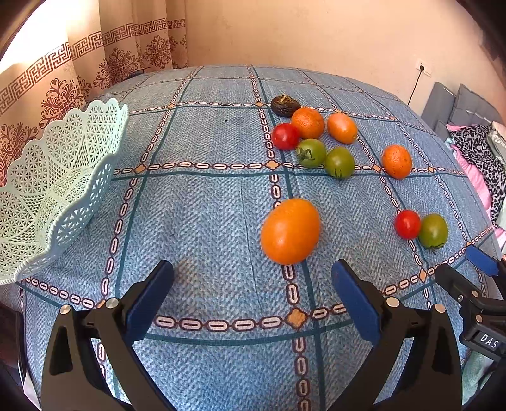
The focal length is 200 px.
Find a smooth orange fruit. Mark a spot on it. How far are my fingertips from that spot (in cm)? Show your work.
Where the fingertips would meet: at (250, 258), depth ≈ 13.1 cm
Smooth orange fruit: at (290, 229), depth ≈ 10.5 cm
Ahead = object depth − fingertip depth = 10.5 − 13.1 = -2.6 cm
Right of the fingertips ≈ 2.2 cm
Down from the fingertips ≈ -2.3 cm
Distance = √(ahead² + right² + down²) = √((-2.6)² + 2.2² + (-2.3)²) = 4.1 cm
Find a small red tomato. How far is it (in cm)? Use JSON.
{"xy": [408, 223], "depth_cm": 12.5}
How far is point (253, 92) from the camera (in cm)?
27.1
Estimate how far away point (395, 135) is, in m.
0.236
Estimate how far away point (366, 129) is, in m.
0.238
